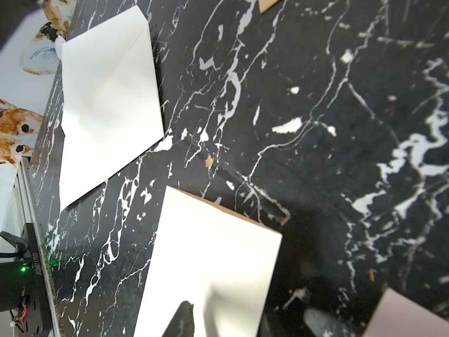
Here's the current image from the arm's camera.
### The paper at (215, 252) sideways from the fingers: how far?
0.5 cm left.

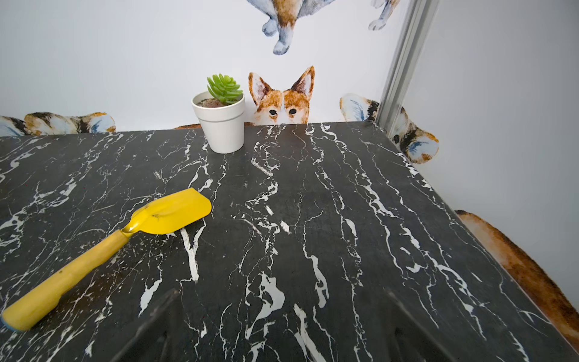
### The yellow scoop sideways from the fingers: how far?
14.0 cm left.

